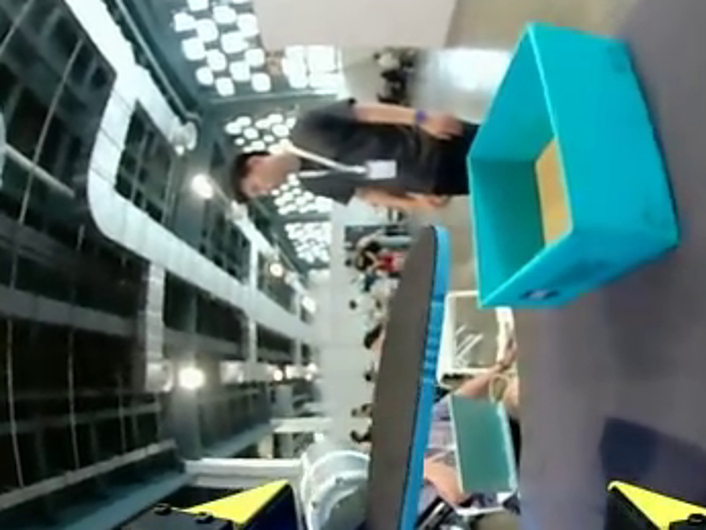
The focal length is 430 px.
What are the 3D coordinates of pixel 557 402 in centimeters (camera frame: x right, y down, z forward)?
(35.6, 23.8, 66.7)

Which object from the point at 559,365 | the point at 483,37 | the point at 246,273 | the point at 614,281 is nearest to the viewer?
the point at 614,281

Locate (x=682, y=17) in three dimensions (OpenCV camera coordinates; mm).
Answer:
(332, -301, 316)

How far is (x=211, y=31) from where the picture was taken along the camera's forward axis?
592.0 centimetres

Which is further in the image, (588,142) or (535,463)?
(535,463)

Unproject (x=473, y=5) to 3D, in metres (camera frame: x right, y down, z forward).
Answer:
(1.147, -2.996, 4.115)

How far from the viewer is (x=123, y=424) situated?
5543 mm

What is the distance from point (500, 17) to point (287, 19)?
10.303 ft

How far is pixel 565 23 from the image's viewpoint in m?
2.089

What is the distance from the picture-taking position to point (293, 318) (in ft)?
26.123

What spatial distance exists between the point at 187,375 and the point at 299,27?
5.631 m

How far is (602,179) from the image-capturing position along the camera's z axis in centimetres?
37.8

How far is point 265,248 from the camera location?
7880 mm

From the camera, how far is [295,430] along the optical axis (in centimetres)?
763.0

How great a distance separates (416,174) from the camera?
1837 mm

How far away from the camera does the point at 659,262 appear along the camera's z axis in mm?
397

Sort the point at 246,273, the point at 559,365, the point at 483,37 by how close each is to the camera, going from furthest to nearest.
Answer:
the point at 246,273
the point at 483,37
the point at 559,365

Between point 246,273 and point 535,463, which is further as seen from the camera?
point 246,273

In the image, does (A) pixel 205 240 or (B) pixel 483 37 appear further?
(A) pixel 205 240

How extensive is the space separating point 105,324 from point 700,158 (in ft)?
21.032

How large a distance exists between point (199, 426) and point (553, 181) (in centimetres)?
745.7

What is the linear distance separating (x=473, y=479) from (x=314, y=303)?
22.033 ft

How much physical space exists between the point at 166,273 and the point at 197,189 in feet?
5.792
